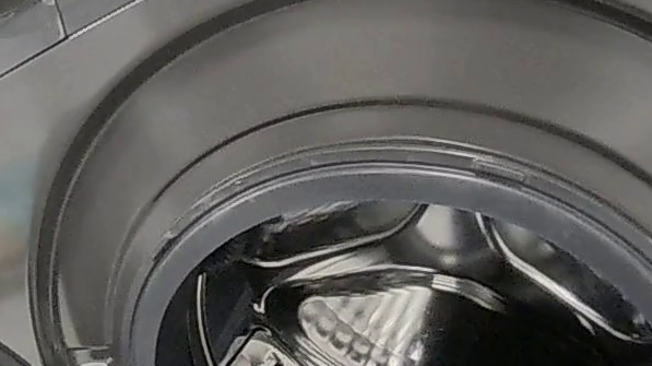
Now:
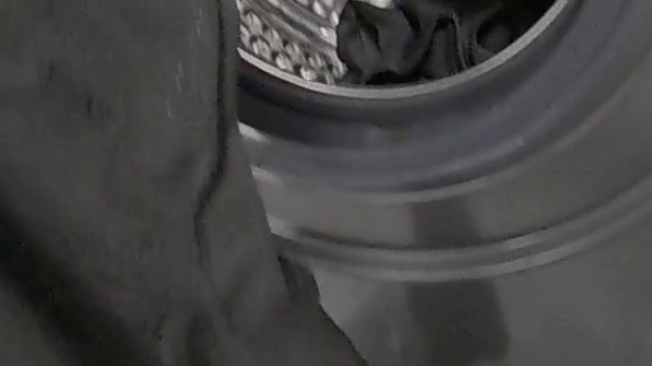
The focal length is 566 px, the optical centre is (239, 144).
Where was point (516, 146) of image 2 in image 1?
out of view
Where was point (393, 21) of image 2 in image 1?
out of view
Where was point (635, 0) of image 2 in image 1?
out of view
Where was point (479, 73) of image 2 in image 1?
out of view
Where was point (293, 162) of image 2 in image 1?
out of view
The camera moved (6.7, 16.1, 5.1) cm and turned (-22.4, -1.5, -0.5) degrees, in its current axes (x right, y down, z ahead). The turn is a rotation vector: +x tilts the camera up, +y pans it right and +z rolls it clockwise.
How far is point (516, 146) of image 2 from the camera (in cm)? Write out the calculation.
Same point in image 1: out of view, so can't triangulate
Depth by eye ≈ 26.4 cm
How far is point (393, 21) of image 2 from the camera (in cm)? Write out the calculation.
Same point in image 1: out of view, so can't triangulate
Depth by eye ≈ 42.9 cm
